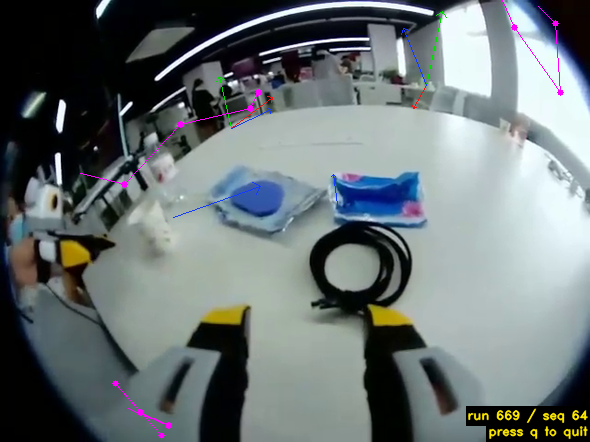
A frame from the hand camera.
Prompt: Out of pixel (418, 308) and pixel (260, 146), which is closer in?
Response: Pixel (418, 308).

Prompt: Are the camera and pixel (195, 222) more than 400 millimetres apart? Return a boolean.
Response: False

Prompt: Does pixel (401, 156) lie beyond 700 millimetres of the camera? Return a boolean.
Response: False

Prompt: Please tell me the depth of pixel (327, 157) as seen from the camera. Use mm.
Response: 405 millimetres.

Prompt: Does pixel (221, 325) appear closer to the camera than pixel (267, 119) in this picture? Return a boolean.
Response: True

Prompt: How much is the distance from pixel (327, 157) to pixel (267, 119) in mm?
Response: 656 millimetres.

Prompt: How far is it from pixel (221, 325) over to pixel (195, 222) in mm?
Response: 295 millimetres.

